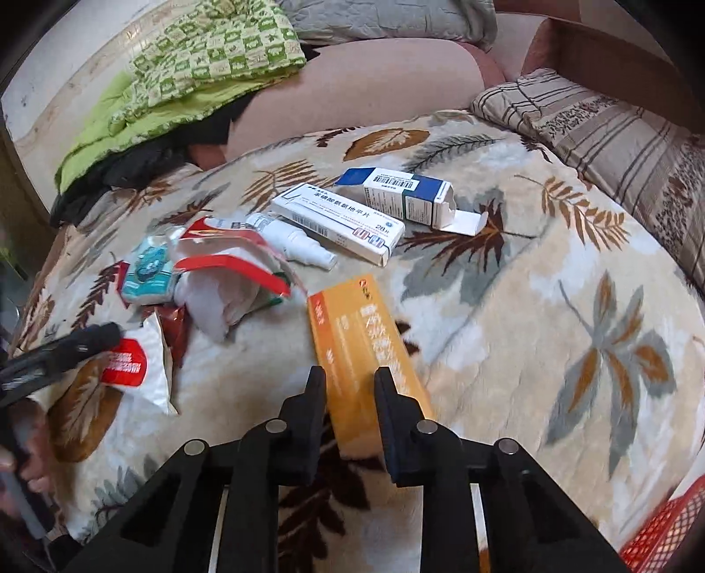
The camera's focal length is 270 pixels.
How far does the camera sit from the point at (420, 348) in mm? Roughly is fine. Say it as you would aloud. Answer: one hundred sixty-two millimetres
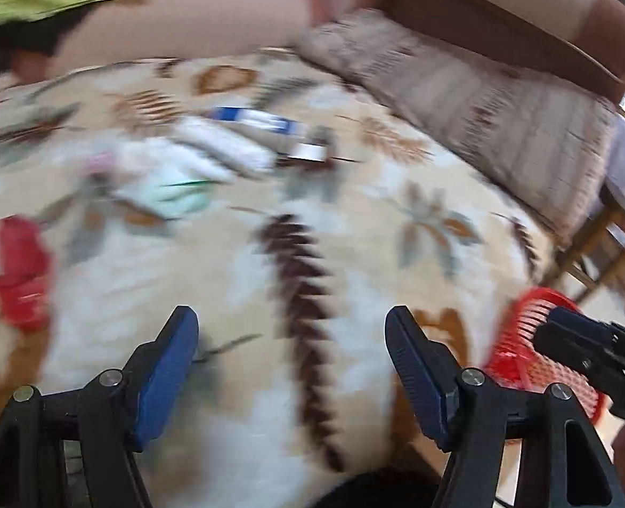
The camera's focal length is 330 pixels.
How far does the camera sit from the point at (334, 252) in mm? Roughly is fine. Say it as you would aloud. Answer: three hundred twelve millimetres
